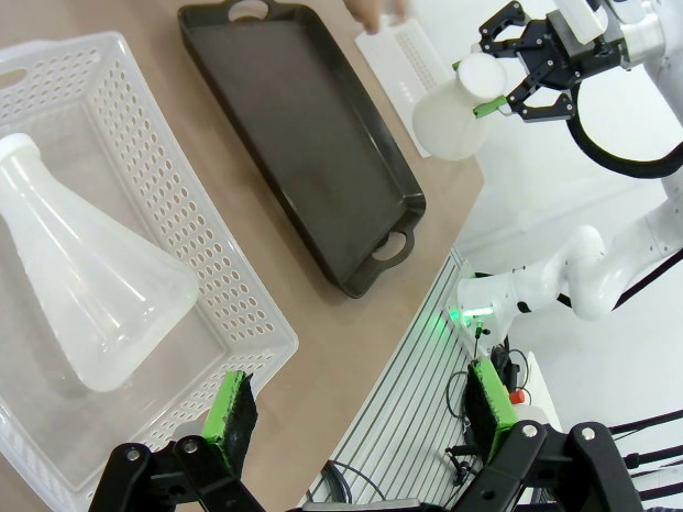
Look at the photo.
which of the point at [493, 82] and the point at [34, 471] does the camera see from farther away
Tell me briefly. The point at [493, 82] is farther.
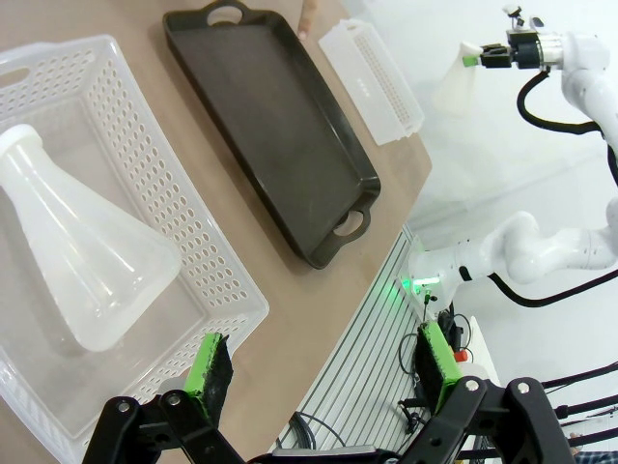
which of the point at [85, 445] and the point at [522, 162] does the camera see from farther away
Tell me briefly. The point at [522, 162] is farther.
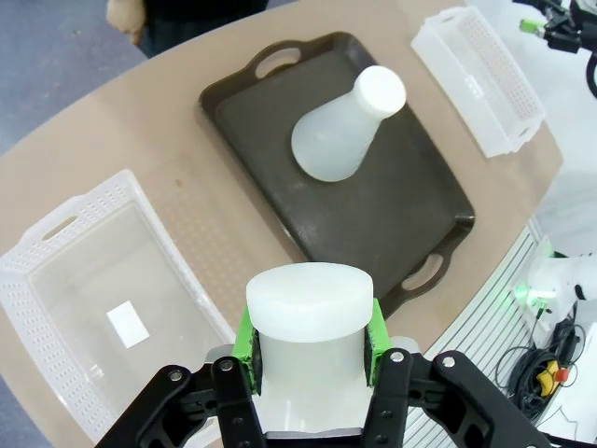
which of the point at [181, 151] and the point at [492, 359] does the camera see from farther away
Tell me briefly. The point at [492, 359] is farther.
